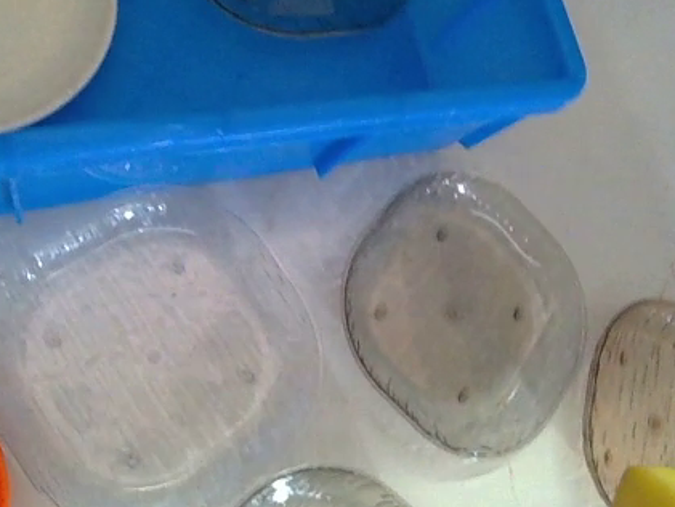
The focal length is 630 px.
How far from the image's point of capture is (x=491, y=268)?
1.236ft

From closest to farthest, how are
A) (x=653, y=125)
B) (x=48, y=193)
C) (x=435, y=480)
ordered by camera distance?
(x=48, y=193) → (x=435, y=480) → (x=653, y=125)

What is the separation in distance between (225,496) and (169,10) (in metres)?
0.245

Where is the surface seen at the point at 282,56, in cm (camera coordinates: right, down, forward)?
(-3.0, -10.8, 34.7)

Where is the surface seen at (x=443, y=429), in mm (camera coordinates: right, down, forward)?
(56, 94, 340)

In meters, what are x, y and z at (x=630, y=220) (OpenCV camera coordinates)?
(0.195, -0.022, 0.436)

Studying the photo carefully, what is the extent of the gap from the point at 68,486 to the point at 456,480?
0.643 feet

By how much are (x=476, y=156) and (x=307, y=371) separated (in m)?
0.173

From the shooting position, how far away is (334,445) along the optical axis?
1.030 feet

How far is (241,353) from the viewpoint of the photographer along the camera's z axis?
0.997 ft

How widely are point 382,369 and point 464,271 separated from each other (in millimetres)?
79

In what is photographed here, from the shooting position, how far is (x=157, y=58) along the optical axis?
316 mm

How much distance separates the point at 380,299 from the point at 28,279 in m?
0.177

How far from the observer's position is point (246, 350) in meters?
0.306

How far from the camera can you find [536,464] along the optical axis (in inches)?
14.24

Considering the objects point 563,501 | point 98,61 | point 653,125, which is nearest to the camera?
point 98,61

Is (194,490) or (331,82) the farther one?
(331,82)

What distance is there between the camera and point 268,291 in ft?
1.038

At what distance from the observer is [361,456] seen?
1.047 feet

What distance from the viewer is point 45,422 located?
26.0cm

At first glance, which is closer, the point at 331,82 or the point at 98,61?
the point at 98,61

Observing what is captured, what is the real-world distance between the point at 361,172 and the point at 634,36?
263mm
